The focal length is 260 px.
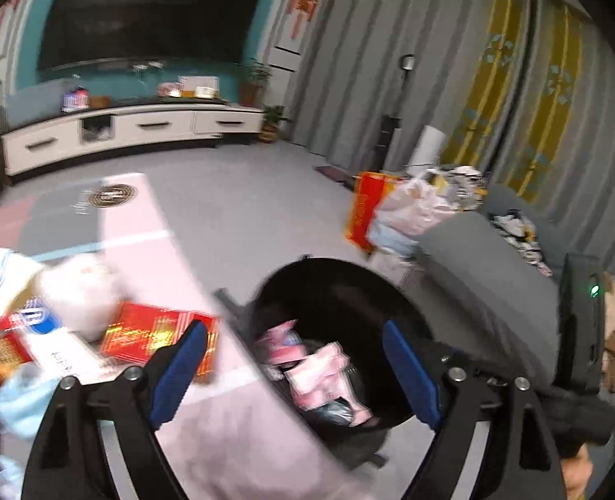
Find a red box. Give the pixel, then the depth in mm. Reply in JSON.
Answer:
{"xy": [158, 334], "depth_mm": 170}

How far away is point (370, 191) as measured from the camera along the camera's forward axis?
1088 mm

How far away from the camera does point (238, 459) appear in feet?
0.430

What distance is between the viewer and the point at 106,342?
143 mm

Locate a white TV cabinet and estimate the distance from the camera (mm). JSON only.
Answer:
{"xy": [129, 128], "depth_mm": 1238}

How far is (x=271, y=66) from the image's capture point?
1.906 m

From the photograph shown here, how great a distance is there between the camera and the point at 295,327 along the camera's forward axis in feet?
1.298

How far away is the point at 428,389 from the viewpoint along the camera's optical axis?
6.6cm

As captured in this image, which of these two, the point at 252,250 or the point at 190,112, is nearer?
the point at 252,250

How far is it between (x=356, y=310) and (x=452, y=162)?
5.404 ft

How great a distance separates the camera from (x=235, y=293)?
0.798 meters

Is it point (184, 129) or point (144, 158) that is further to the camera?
point (184, 129)

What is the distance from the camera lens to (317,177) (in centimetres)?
185.8

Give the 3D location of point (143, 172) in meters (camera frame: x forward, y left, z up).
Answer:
(1.252, 0.977, 0.474)

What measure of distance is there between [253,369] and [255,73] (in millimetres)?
2326

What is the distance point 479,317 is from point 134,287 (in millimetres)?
697

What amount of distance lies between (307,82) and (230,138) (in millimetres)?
1003

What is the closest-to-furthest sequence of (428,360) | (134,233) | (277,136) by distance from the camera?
(428,360) → (134,233) → (277,136)

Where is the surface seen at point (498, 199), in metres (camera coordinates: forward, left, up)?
(1.009, -0.979, 0.259)
